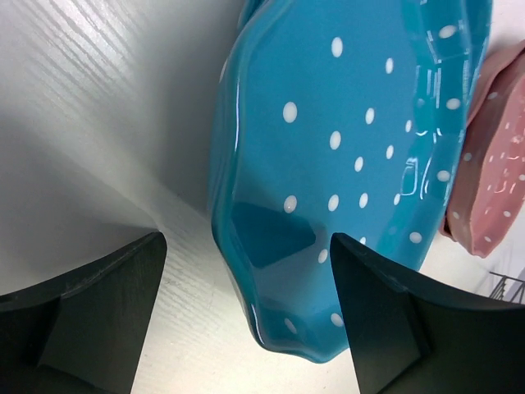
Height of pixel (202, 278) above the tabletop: 0cm.
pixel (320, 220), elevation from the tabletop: 2cm.
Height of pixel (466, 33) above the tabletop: 2cm.
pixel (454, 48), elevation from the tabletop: 2cm.
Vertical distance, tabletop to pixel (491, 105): 3cm.
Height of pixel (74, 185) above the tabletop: 0cm.
